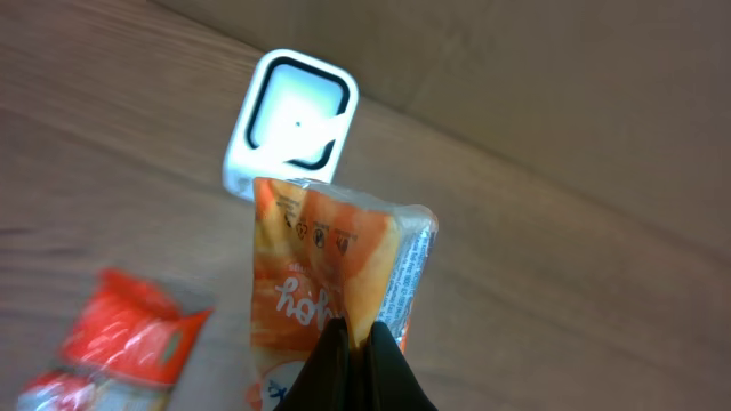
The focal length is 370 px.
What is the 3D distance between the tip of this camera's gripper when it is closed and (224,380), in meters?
0.265

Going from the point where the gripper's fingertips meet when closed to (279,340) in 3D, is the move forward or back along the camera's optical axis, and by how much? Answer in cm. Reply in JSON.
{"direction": "forward", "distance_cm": 1.9}

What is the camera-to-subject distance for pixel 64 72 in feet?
1.132

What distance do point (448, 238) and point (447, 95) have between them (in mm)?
150

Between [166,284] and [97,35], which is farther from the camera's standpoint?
[97,35]

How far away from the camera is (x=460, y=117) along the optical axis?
409mm

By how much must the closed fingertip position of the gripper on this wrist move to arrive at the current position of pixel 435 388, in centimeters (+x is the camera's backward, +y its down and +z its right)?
(-25.1, 13.9, 6.9)

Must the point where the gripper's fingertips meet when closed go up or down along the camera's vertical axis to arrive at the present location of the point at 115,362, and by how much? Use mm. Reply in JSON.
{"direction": "down", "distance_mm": 78}

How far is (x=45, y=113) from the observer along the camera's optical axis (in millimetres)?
330

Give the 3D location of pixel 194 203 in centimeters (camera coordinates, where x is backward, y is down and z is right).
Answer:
(-34.1, 0.0, -15.5)

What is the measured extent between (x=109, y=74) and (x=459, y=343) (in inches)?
16.95

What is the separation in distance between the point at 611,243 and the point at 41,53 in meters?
0.642

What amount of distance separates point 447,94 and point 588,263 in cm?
25.9

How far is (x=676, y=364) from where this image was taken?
420mm

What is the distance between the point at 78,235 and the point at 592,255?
52.7cm

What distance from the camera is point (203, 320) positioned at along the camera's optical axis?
1.017 feet

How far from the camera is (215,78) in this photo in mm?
382

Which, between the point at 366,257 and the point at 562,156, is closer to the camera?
the point at 366,257

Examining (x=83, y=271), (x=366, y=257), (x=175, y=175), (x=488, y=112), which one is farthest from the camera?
(x=488, y=112)

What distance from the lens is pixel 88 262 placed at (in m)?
0.306

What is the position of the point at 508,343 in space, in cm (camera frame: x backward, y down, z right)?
(-37.8, 14.3, 15.0)

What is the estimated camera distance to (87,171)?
12.81 inches

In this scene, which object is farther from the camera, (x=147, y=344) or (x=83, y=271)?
(x=83, y=271)

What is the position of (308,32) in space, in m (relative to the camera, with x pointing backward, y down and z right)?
(-0.367, -0.171, -0.053)

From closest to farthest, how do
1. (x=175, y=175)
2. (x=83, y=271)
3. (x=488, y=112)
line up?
(x=83, y=271) → (x=175, y=175) → (x=488, y=112)

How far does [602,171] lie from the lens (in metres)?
0.413

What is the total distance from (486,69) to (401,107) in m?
0.112
